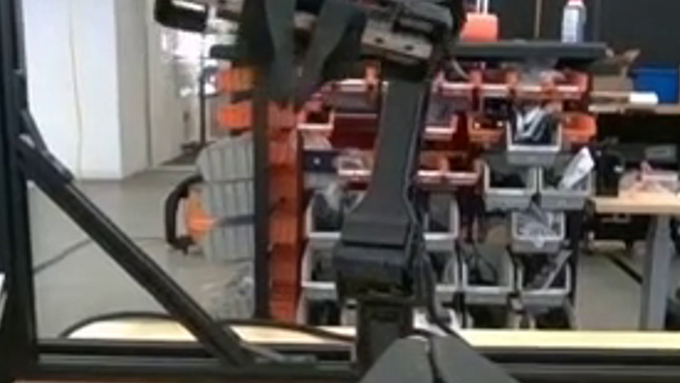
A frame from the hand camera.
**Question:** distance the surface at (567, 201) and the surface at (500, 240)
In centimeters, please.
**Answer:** Approximately 24 centimeters

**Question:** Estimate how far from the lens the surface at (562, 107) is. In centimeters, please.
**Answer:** Approximately 224 centimeters

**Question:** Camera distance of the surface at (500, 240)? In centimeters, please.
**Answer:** Approximately 234 centimeters

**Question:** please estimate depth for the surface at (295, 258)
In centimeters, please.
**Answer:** Approximately 261 centimeters

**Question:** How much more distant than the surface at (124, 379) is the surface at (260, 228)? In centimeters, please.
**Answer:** Approximately 186 centimeters

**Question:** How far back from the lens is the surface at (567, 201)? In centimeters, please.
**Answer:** Approximately 220 centimeters

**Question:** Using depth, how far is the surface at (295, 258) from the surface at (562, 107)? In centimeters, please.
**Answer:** Approximately 96 centimeters

